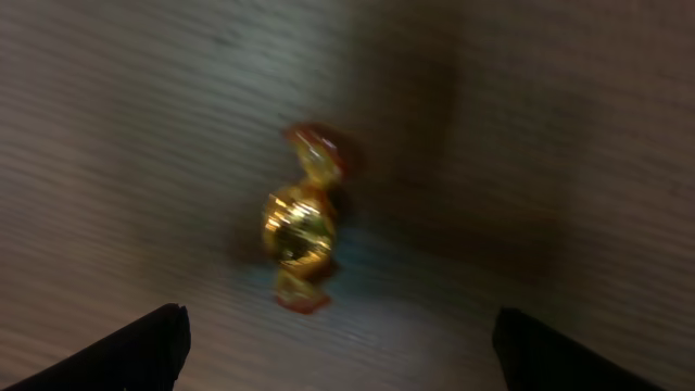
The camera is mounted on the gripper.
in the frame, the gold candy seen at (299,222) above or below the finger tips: above
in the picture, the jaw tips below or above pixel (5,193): below
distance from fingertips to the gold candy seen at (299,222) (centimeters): 2.7
